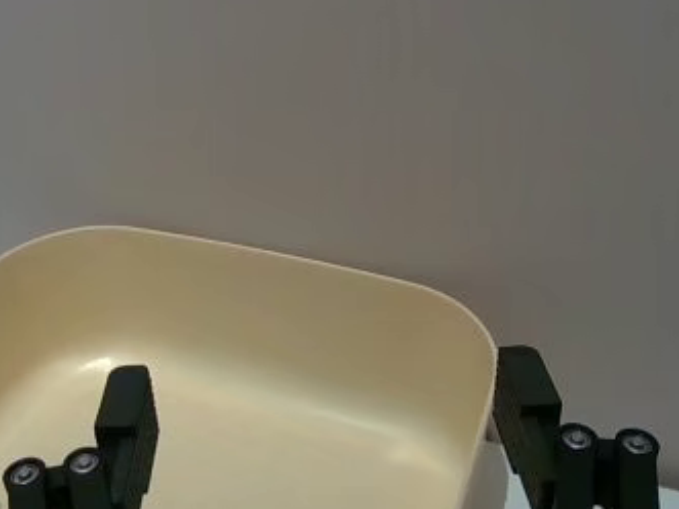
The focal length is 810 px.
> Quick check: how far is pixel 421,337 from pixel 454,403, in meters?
~0.033 m.
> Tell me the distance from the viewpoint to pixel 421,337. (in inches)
~14.6 in.
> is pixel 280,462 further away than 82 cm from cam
No.
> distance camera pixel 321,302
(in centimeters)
~38.4 cm.
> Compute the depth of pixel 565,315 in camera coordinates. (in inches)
~14.0 in.
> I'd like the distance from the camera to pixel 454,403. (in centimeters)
~37.3 cm.
